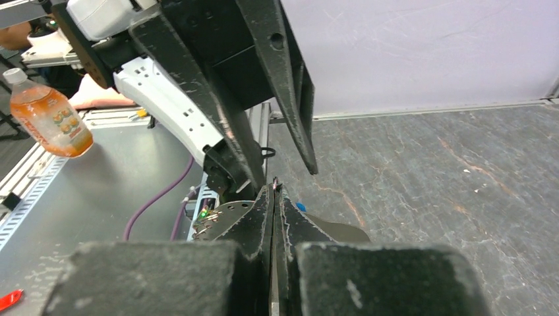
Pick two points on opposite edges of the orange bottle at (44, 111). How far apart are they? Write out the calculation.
True size: about 10.5 cm
Edge pixels: (26, 130), (62, 94)
Size in the image = sqrt((62 - 26)^2 + (130 - 94)^2) = 51 px
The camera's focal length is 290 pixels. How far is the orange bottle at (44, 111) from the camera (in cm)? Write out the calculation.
Depth = focal length * true size / size in the image = 290 * 10.5 / 51 = 59.7 cm
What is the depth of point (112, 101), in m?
0.788
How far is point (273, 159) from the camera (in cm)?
60.1
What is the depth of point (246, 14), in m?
0.150
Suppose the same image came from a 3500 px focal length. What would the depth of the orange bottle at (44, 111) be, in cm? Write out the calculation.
Depth = focal length * true size / size in the image = 3500 * 10.5 / 51 = 720.6 cm
